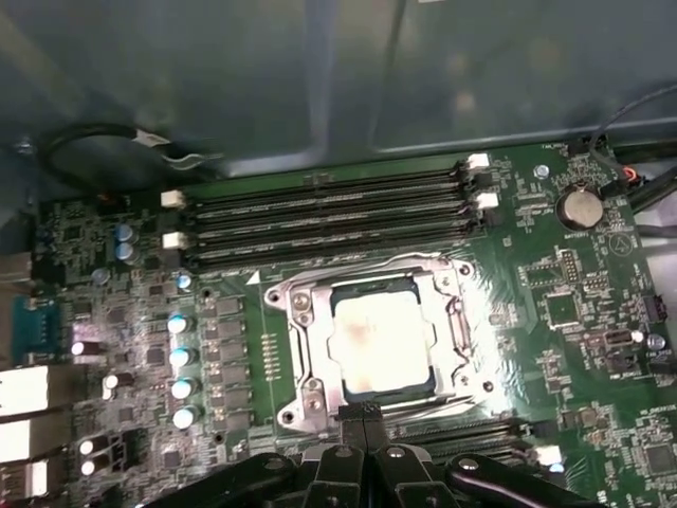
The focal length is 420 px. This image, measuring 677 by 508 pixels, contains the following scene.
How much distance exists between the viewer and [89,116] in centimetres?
15.3

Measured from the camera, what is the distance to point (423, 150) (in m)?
0.217

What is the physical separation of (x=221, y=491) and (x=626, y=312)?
207 mm

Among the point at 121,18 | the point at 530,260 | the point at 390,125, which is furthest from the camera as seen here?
the point at 530,260

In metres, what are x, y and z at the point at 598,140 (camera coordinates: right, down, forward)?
(0.136, -0.061, 0.216)

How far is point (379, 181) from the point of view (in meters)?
0.214

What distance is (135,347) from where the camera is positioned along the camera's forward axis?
0.641 ft

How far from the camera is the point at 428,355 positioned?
19.3 cm

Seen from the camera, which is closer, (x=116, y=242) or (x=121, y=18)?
(x=121, y=18)

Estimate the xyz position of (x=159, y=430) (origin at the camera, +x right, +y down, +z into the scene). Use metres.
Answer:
(-0.080, 0.078, 0.188)

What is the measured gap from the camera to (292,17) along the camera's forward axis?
12.2 centimetres

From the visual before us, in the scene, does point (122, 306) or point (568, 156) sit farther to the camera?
point (568, 156)

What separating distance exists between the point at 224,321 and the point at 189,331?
0.056 feet

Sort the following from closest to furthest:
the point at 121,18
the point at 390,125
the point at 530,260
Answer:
1. the point at 121,18
2. the point at 390,125
3. the point at 530,260

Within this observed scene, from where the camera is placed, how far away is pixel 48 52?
0.399 feet

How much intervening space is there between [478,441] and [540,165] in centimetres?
14.2

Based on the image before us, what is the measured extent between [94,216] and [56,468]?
114 mm

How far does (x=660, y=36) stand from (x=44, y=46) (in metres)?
0.208

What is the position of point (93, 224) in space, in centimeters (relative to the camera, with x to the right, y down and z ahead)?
(-12.1, -1.7, 20.7)

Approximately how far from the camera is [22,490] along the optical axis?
16.7 cm

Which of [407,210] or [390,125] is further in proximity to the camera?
[407,210]

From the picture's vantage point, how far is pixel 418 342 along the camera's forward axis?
193 mm

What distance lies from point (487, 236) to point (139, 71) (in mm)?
168
